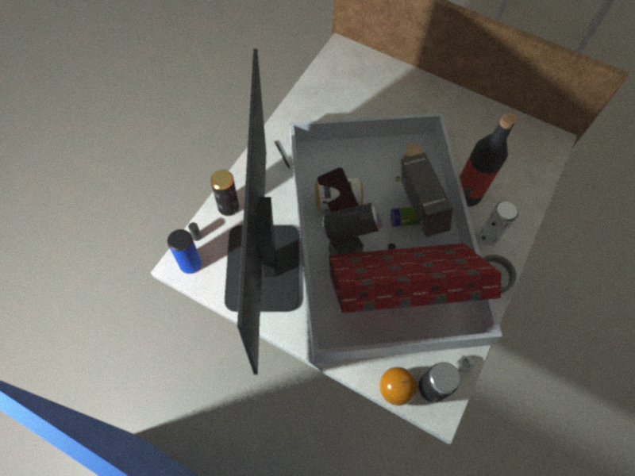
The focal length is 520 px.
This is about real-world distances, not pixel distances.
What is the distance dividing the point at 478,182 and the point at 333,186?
0.34m

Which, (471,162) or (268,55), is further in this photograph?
(268,55)

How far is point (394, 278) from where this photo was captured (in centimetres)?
102.3

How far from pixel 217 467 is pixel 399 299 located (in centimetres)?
98.0

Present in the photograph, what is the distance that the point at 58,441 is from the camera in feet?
2.48

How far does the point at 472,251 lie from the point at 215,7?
1.98 metres

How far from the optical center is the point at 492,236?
1241 mm

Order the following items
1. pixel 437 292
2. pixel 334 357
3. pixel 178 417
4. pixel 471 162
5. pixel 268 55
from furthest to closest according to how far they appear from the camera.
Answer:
pixel 268 55 > pixel 178 417 > pixel 471 162 > pixel 334 357 > pixel 437 292

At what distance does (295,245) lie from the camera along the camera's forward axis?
1259mm

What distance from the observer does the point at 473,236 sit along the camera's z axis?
3.980 ft

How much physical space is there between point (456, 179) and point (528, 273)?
0.86 metres

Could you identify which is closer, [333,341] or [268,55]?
[333,341]

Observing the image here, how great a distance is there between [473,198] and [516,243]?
0.497ft

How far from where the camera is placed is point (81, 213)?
2010 millimetres

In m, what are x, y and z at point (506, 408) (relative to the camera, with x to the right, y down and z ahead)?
(0.625, 0.567, 1.741)

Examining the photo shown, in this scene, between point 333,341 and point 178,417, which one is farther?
point 178,417

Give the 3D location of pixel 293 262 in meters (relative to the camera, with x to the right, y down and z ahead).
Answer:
(-0.057, 0.059, 1.238)

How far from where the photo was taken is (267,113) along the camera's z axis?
225.7 centimetres

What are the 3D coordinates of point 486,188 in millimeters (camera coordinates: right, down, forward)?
(410, -120, 1269)

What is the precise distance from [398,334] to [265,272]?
330 mm

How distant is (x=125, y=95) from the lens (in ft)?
7.45

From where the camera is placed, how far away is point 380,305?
3.317ft

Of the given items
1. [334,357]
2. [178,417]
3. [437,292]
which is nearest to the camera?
[437,292]
